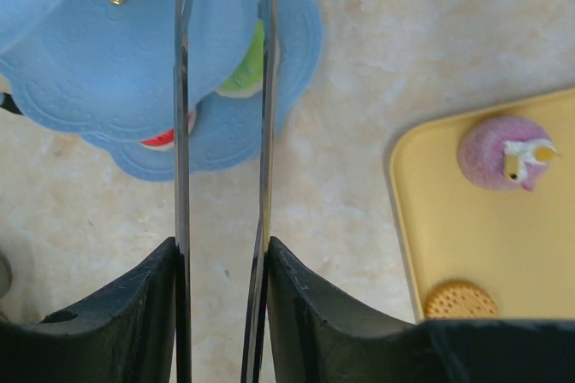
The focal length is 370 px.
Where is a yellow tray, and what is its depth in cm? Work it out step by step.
Position in the image: (503, 240)
Edge pixels: (492, 107), (493, 297)
Apparent size = sqrt((493 - 492)^2 + (297 - 107)^2) = 190 px
True size: about 14.5 cm
Depth = focal length * true size / apparent size = 370 * 14.5 / 190 = 28.2 cm
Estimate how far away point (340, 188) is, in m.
0.315
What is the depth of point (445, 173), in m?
0.289
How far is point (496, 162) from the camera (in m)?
0.253
